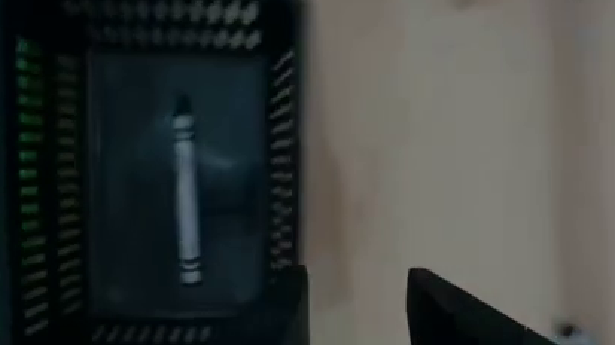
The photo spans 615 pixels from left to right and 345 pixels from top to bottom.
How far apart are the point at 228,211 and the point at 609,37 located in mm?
212

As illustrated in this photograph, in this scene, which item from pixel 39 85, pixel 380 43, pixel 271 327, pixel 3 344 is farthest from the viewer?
pixel 380 43

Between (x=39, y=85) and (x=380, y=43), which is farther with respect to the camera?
(x=380, y=43)

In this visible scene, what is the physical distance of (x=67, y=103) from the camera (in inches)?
8.43

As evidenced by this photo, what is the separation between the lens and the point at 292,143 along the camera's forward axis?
0.189m

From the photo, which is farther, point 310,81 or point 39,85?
point 310,81

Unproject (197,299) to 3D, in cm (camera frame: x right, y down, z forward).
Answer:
(-5.2, 6.0, 22.7)

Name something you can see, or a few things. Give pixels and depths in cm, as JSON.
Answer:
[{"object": "black basket", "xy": [142, 168], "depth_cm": 22.6}]

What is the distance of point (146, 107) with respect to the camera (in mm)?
226

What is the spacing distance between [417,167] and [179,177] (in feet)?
0.376

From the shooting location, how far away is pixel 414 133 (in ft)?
0.791

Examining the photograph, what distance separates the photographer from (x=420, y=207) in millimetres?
241

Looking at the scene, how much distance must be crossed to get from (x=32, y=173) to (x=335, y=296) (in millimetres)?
145

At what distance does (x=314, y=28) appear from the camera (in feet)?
0.777

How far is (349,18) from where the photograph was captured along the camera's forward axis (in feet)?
0.781

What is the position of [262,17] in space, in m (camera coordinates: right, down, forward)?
(-0.017, -0.060, 0.192)

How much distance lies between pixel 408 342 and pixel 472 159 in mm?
98

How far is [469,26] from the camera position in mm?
243
